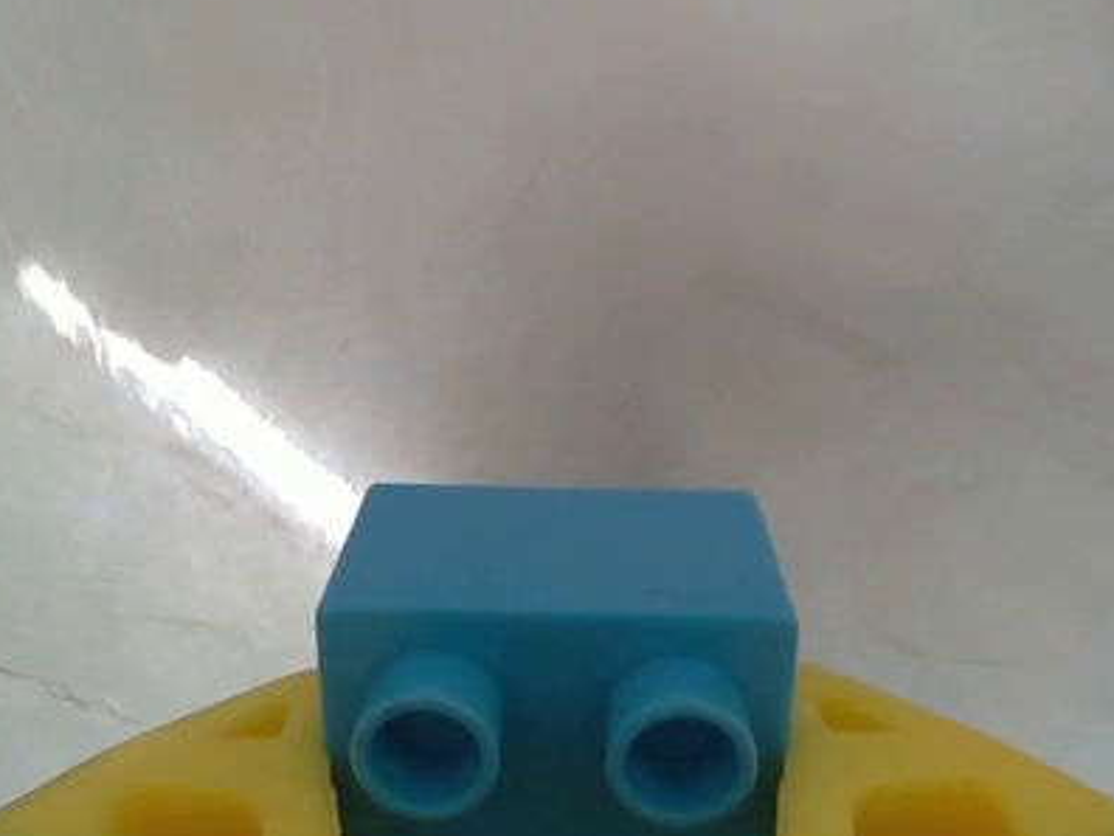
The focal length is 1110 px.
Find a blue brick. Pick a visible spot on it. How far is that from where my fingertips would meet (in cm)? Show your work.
Where the fingertips would meet: pixel (556, 736), depth ≈ 9.3 cm
Blue brick: pixel (561, 665), depth ≈ 7.1 cm
Forward = object depth − fingertip depth = 7.1 − 9.3 = -2.2 cm
Right of the fingertips ≈ 0.0 cm
Down from the fingertips ≈ -1.3 cm
Distance = √(forward² + right² + down²) = √((-2.2)² + 0.0² + (-1.3)²) = 2.6 cm
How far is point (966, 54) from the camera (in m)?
0.136
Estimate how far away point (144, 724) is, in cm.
15.6
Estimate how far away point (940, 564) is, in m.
0.145
